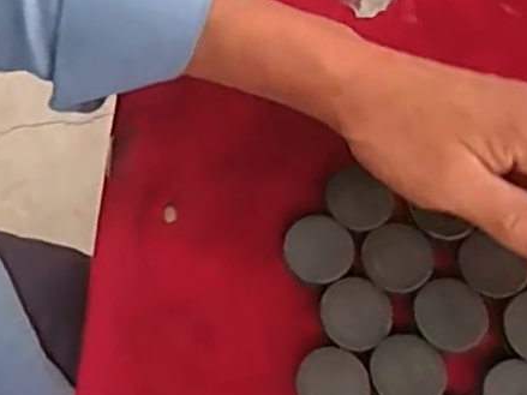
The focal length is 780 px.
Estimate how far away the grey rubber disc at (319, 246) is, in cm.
37.9
